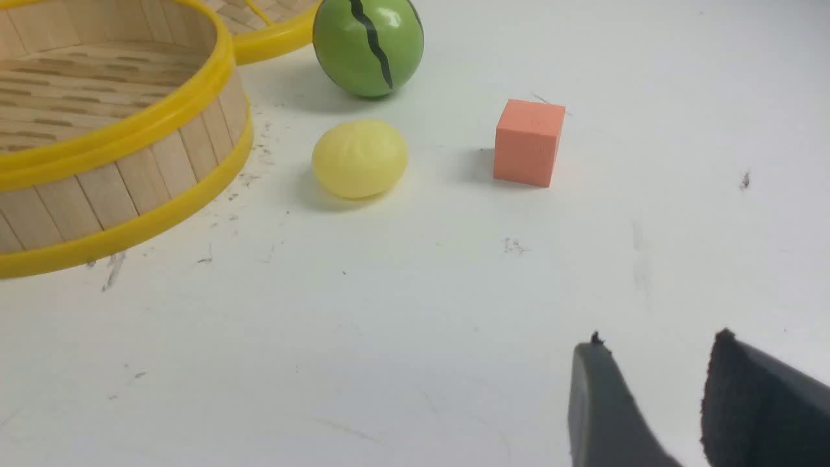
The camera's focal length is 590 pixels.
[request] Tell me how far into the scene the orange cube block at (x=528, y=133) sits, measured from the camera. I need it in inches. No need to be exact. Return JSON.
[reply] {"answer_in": 13}
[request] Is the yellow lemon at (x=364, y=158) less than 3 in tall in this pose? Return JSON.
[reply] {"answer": true}
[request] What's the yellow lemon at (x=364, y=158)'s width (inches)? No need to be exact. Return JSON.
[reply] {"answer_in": 2}
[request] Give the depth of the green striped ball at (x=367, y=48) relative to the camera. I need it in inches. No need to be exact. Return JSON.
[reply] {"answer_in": 15}
